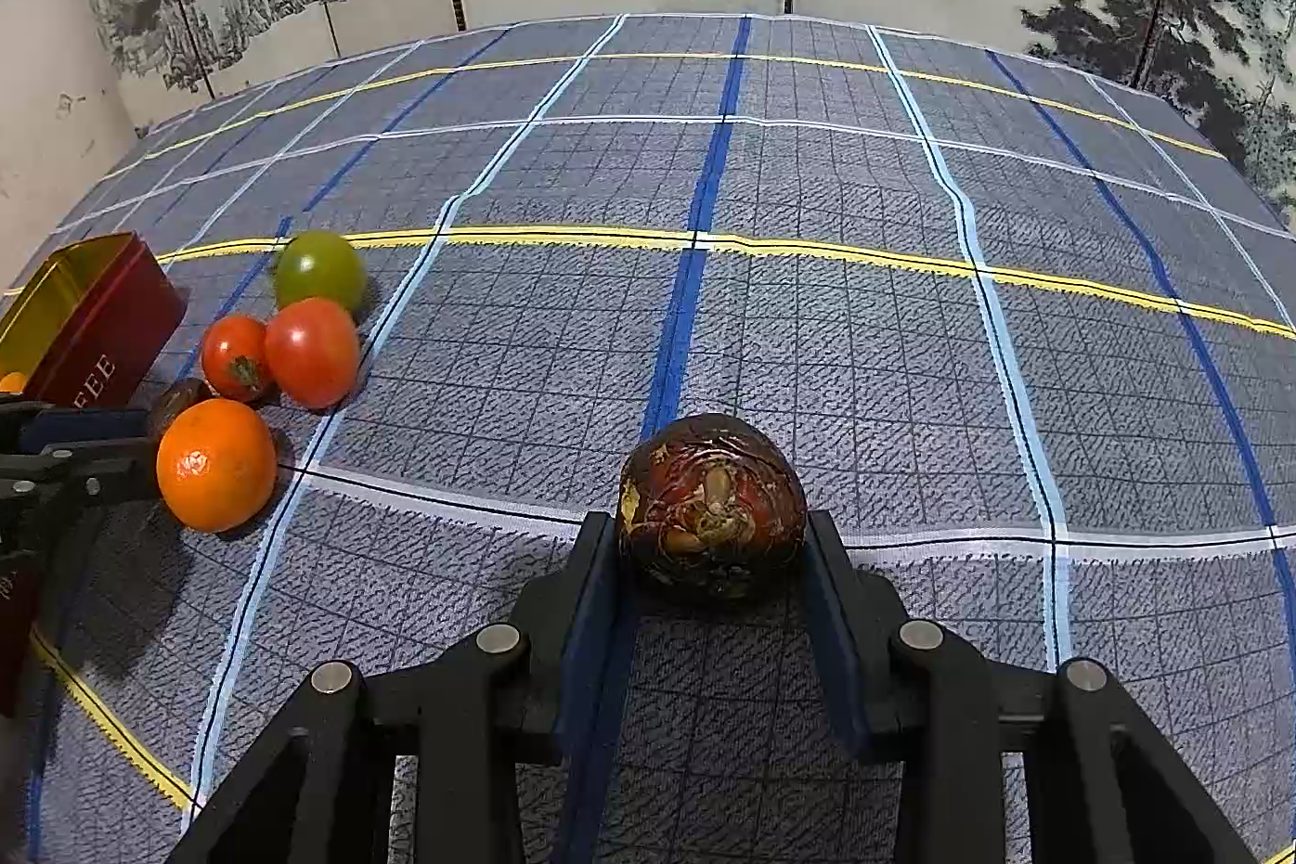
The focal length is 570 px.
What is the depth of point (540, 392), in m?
0.157
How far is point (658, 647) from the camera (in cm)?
11.2
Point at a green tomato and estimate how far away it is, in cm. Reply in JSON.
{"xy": [319, 262], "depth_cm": 16.4}
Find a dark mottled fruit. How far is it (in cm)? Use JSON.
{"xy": [711, 505], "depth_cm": 10.0}
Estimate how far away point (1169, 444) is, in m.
0.139
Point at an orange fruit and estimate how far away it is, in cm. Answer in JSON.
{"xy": [216, 455], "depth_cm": 11.0}
